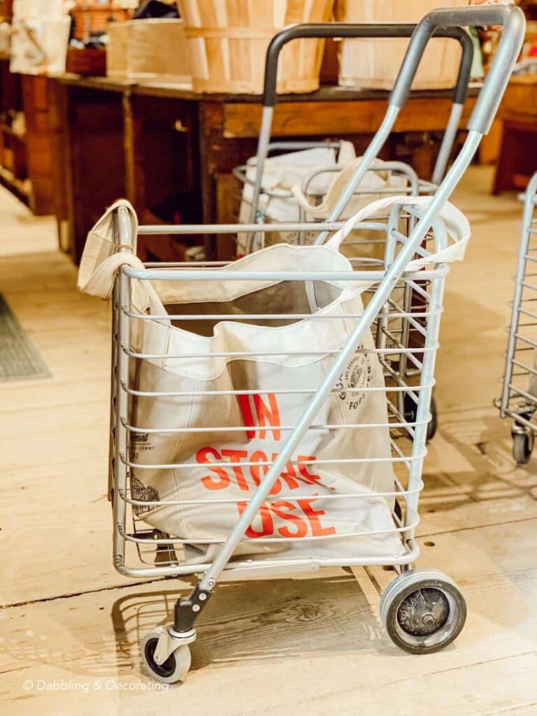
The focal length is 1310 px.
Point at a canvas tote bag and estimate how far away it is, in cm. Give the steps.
Pixel: (255, 409)
Opposite edges: (109, 214), (338, 555)
Span in the image = √((338 - 109)² + (555 - 214)²) = 411 px
Actual span ≈ 60.1 cm
Distance from the camera = focal length × actual span / span in the image = 1310 × 60.1 / 411 = 191.6 cm
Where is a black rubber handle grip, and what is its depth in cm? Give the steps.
Pixel: (361, 33)
Opposite edges: (267, 49), (472, 48)
Span in the image = √((472 - 267)² + (49 - 48)²) = 205 px
Actual span ≈ 37.1 cm
Distance from the camera = focal length × actual span / span in the image = 1310 × 37.1 / 205 = 237.1 cm
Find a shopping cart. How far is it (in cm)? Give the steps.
Pixel: (311, 396)
Opposite edges: (171, 677), (452, 10)
Span in the image = √((452 - 171)² + (677 - 10)²) = 724 px
Actual span ≈ 105.5 cm
Distance from the camera = focal length × actual span / span in the image = 1310 × 105.5 / 724 = 190.9 cm
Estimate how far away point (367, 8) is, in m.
2.583
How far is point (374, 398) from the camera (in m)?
1.943
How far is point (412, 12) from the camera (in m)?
2.532
